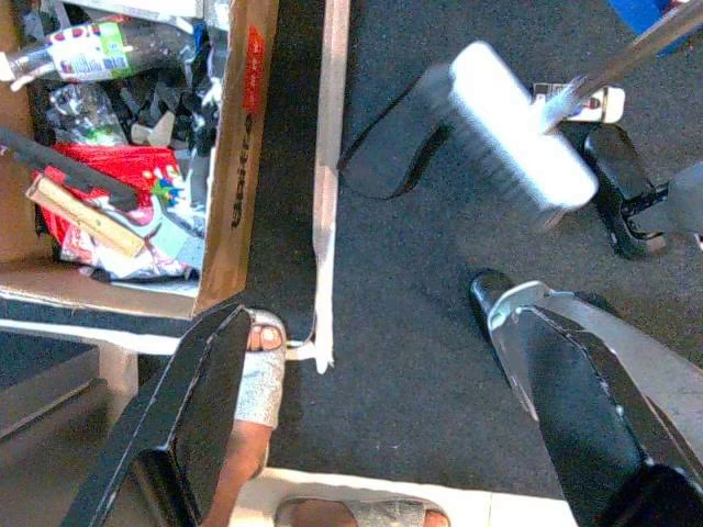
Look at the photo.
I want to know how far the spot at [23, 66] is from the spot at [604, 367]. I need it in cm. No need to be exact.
67

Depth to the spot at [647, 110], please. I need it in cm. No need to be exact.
62

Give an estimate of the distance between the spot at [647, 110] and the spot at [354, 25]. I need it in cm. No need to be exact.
43

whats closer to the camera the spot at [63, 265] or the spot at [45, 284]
spot at [45, 284]

